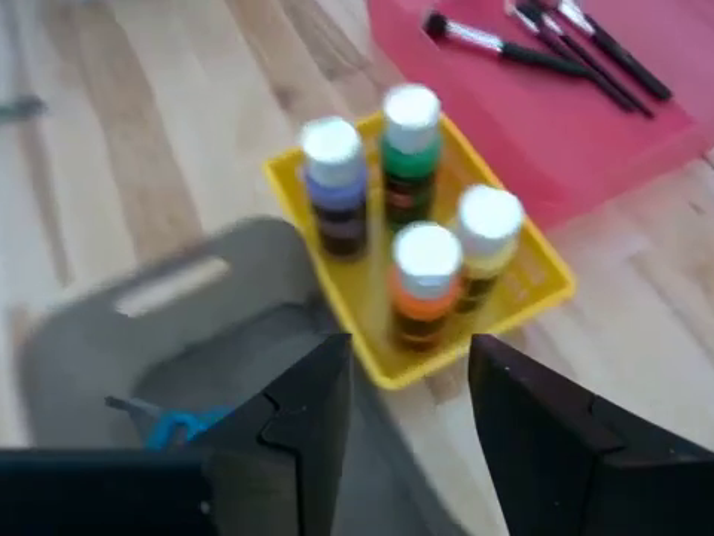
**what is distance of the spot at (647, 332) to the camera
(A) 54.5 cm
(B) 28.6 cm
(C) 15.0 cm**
(B) 28.6 cm

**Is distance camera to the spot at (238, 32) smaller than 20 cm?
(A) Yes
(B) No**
(B) No

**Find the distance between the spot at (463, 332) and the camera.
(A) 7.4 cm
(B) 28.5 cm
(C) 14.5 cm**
(B) 28.5 cm

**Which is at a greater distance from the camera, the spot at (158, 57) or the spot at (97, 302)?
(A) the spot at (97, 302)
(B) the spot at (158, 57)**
(B) the spot at (158, 57)

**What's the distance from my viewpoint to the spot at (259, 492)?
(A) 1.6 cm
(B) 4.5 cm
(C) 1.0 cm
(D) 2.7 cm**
(B) 4.5 cm

